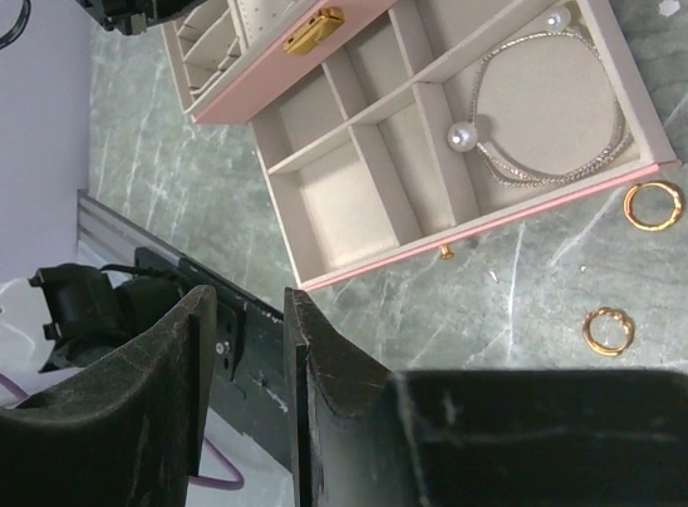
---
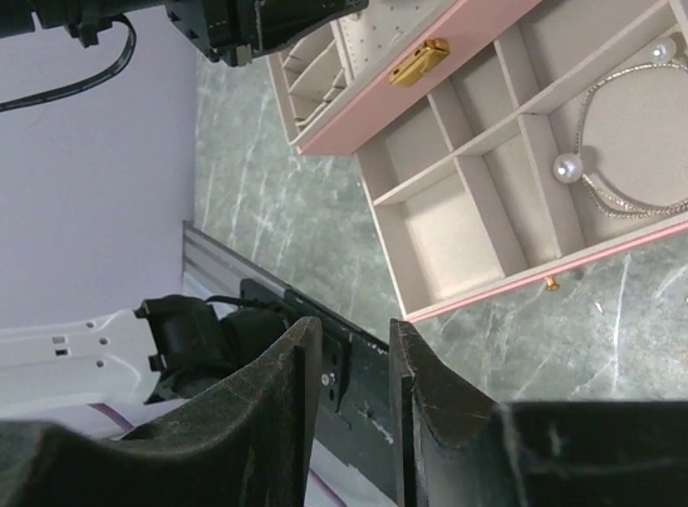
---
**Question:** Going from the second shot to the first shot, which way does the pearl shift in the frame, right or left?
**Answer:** left

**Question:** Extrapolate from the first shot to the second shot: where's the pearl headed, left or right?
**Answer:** right

